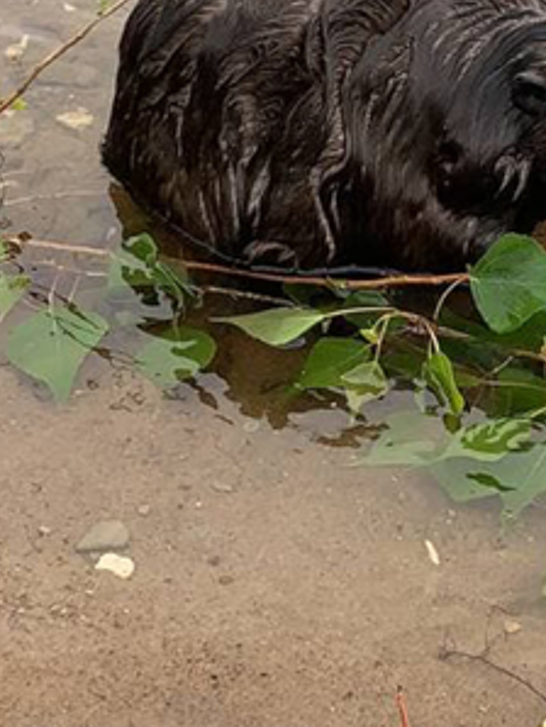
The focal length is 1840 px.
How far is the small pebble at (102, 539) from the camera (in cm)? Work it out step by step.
Endpoints: (76, 545), (130, 536)
Physical size ~ 10.2 cm
Size in the image = sqrt((130 - 76)**2 + (545 - 536)**2) = 55 px
Distance from the camera = focal length * physical size / size in the image = 1840 * 10.2 / 55 = 341.2 cm
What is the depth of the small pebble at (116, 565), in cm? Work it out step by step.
Endpoints: (97, 558), (134, 572)
Physical size ~ 7.1 cm
Size in the image = sqrt((134 - 97)**2 + (572 - 558)**2) = 40 px
Distance from the camera = focal length * physical size / size in the image = 1840 * 7.1 / 40 = 326.6 cm
